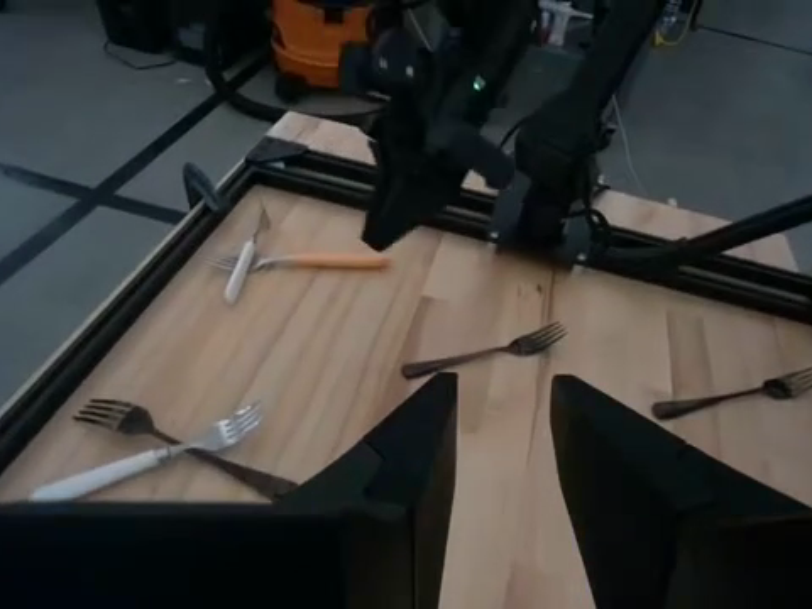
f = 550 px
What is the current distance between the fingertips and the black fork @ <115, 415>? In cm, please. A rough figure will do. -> 45 centimetres
